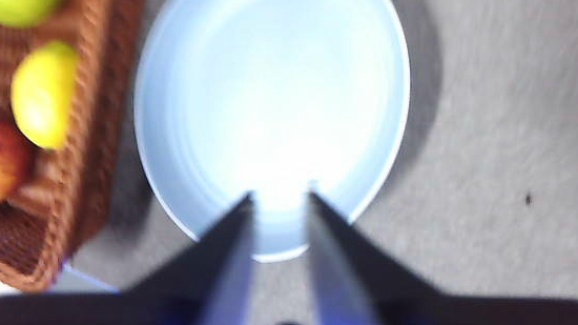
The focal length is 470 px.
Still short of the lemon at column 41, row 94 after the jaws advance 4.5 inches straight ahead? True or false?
True

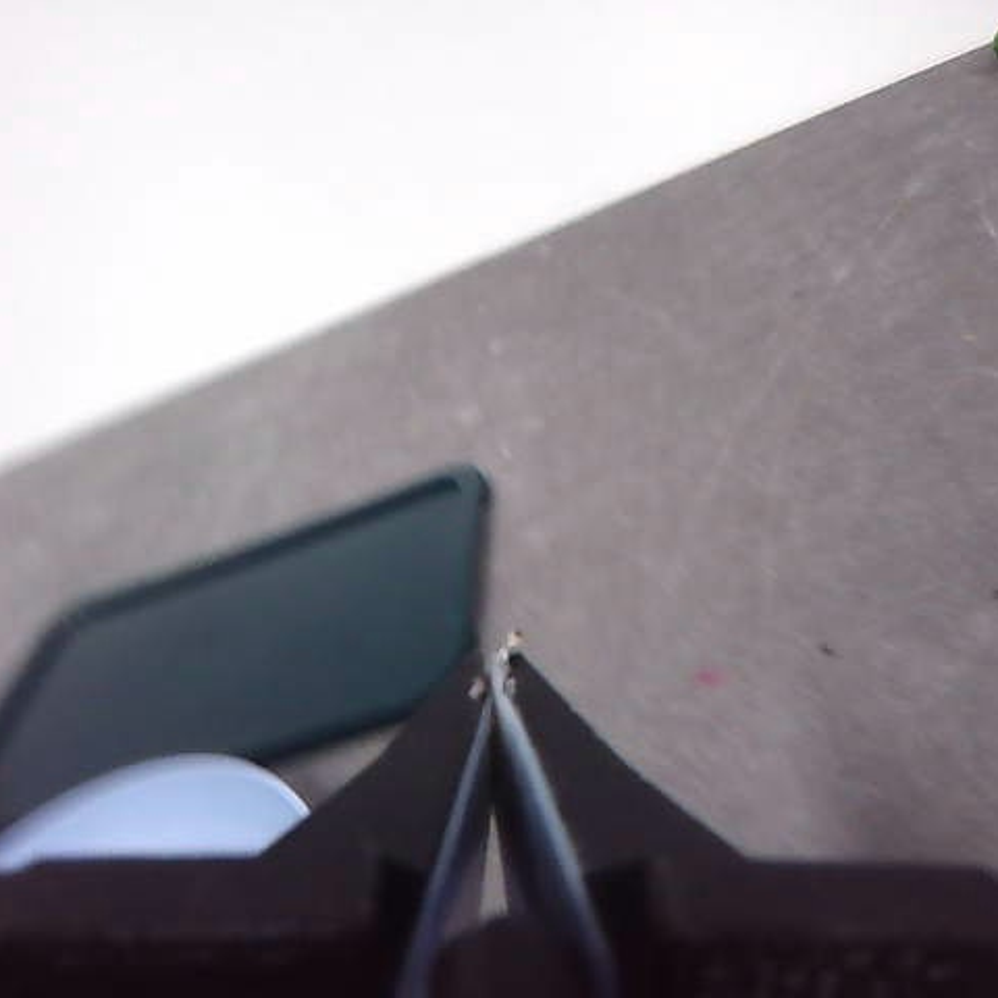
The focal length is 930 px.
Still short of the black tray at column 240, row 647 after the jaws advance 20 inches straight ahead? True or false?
False

